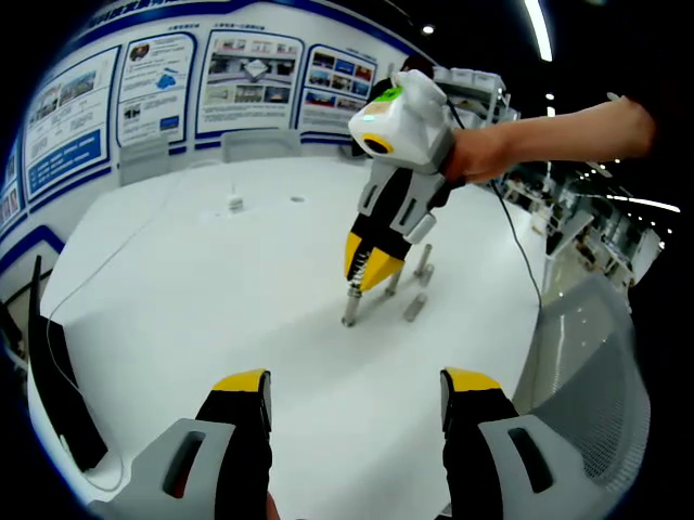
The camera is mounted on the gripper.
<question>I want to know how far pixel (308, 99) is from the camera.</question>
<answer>approximately 187.8 cm</answer>
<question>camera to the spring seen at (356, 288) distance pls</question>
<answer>approximately 23.6 cm</answer>
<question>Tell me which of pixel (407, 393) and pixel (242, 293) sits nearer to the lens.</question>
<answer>pixel (407, 393)</answer>
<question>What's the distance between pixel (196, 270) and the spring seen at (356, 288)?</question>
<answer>approximately 24.4 cm</answer>
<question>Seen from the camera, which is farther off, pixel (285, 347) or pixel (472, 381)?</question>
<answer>pixel (285, 347)</answer>
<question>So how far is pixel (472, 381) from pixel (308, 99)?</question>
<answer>approximately 256.2 cm</answer>
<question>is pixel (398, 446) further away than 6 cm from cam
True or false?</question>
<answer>true</answer>
